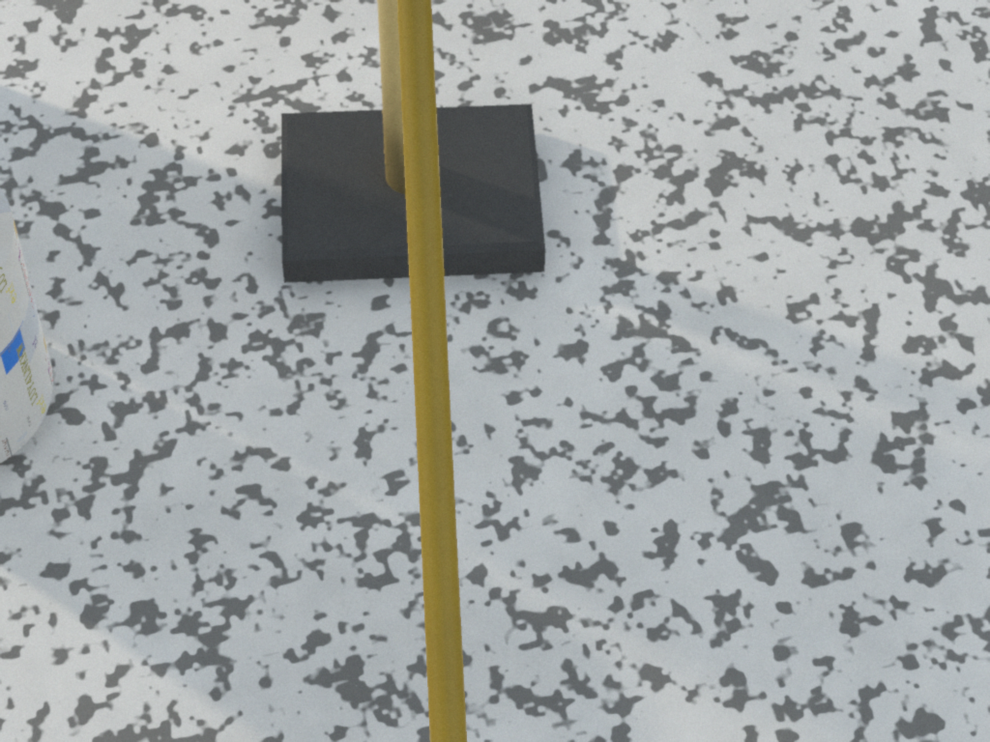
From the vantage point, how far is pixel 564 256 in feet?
2.34

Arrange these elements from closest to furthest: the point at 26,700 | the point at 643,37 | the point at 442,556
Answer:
the point at 442,556, the point at 26,700, the point at 643,37

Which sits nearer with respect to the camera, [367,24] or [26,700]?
[26,700]

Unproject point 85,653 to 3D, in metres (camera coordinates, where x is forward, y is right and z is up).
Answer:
(0.627, -0.114, -0.079)

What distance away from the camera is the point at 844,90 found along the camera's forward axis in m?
0.76

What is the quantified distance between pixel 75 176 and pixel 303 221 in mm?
84

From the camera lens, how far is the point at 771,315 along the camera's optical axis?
0.70 meters

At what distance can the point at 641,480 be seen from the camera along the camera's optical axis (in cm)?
66.3

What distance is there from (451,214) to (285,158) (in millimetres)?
58

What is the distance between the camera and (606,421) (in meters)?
0.68

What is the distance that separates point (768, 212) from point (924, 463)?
0.344ft

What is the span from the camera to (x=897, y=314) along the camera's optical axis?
0.70 m

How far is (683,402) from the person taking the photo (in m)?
0.68

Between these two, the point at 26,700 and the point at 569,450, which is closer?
the point at 26,700

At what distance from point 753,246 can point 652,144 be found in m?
0.05

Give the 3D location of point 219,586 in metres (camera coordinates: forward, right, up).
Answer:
(0.640, -0.078, -0.062)

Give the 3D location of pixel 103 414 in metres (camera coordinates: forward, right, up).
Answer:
(0.675, -0.118, -0.013)

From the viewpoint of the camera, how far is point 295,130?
0.72 meters

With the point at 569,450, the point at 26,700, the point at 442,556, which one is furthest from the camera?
the point at 569,450

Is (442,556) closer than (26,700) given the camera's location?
Yes

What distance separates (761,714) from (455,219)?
18.6cm

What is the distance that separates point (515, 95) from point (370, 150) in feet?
0.20

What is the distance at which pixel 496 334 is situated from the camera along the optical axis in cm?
69.4
